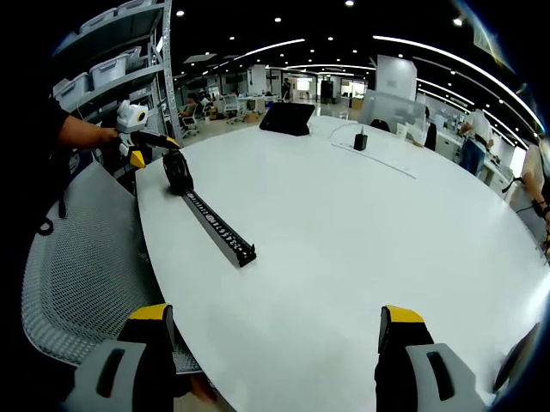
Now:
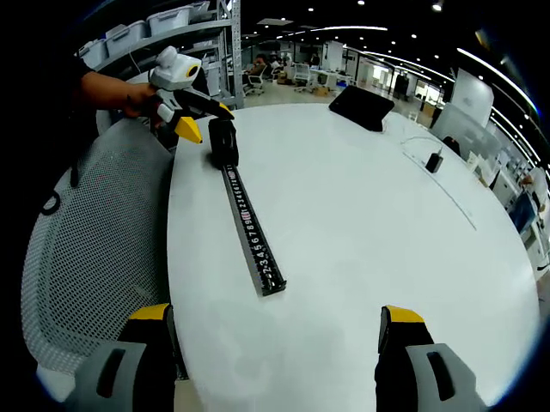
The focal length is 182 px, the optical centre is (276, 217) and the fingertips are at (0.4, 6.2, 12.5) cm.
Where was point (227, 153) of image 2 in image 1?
[183, 181]
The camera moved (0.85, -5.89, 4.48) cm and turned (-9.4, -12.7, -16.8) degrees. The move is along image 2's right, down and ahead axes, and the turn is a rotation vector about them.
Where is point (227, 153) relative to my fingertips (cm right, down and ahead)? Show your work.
In image 1: (183, 181)
Lens distortion: too large to triangulate
Depth by eye ≈ 29.2 cm
Right of the camera ≈ -8.5 cm
Down from the camera ≈ -11.2 cm
From the fingertips = (right, down, depth) - fingertips = (-8.5, -11.2, 29.2) - (0.4, 6.2, 12.5) = (-8.9, -17.4, 16.7) cm
Would closing now pinch that exact spot? no
